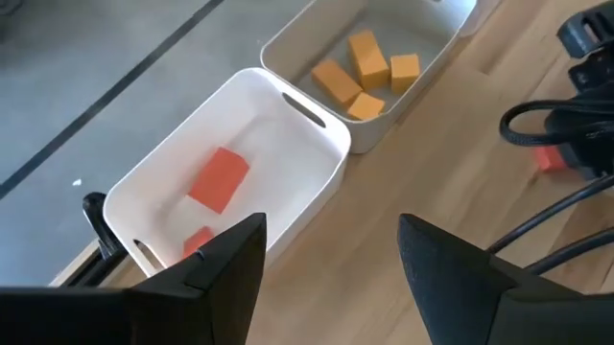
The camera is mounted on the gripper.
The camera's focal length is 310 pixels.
(1) Sweeping your eyes left to right across the picture, which one do you see second, the orange-yellow cube seen at (404, 62) or the red block seen at (223, 173)?
(a) the red block
(b) the orange-yellow cube
Solution: (b) the orange-yellow cube
(2) Suppose the orange-yellow cube seen at (404, 62) stays put and the gripper edges right from the camera's view. Does the gap between them shrink?
(a) no
(b) yes
Solution: (b) yes
(3) In the camera's view, should the gripper head right or left to get from the orange-yellow block seen at (369, 63) to the red block seen at (223, 173)?
(a) left
(b) right
Solution: (a) left
